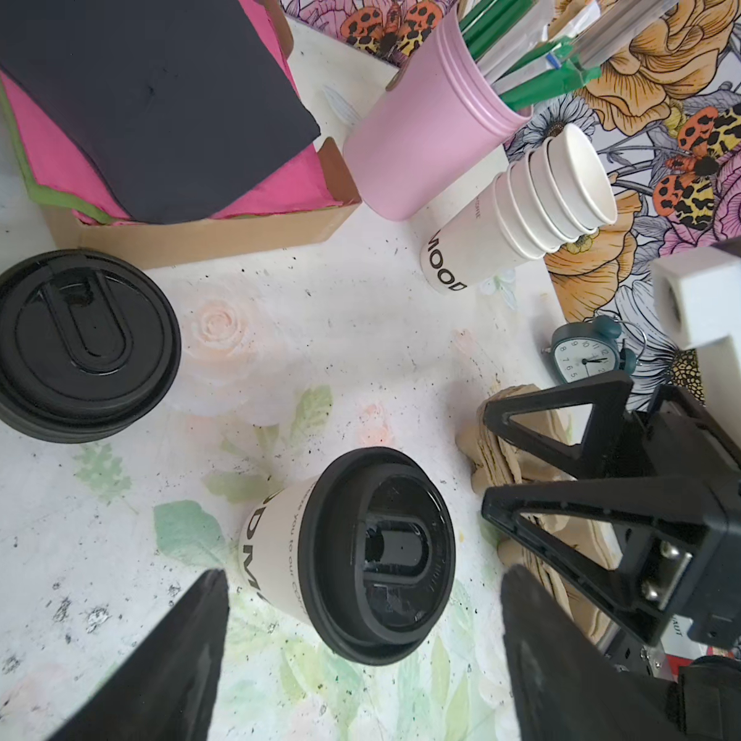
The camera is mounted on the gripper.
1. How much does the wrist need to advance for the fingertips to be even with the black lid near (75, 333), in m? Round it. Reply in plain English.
Along the gripper's pointing direction, the black lid near (75, 333) lies ahead of the fingertips by 0.11 m.
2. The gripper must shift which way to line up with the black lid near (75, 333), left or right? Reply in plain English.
For alignment with the black lid near (75, 333), the direction of travel is left.
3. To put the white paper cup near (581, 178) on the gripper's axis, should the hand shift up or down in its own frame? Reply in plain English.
In the gripper's frame, the vertical direction toward the white paper cup near (581, 178) is up.
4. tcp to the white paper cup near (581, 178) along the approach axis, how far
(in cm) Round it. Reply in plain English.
The axial distance from the jaws to the white paper cup near (581, 178) is 30 cm.
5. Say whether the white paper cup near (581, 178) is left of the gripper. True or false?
false
